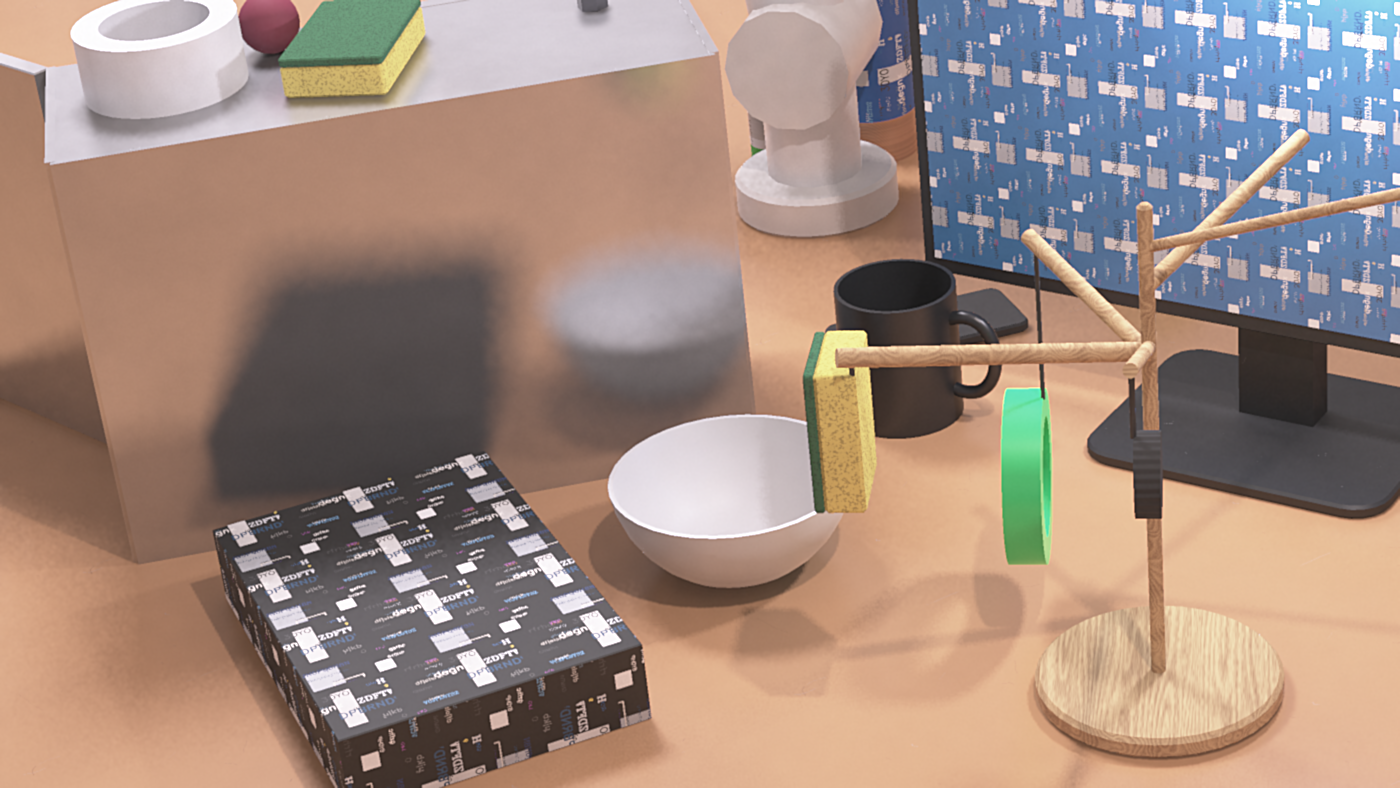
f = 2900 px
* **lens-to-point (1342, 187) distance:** 1.89 m.
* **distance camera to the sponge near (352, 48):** 1.93 m.
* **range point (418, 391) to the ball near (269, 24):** 0.27 m.
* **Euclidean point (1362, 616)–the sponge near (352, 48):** 0.75 m.
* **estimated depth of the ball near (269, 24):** 1.99 m.
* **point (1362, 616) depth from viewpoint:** 1.81 m.
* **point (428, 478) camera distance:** 1.97 m.
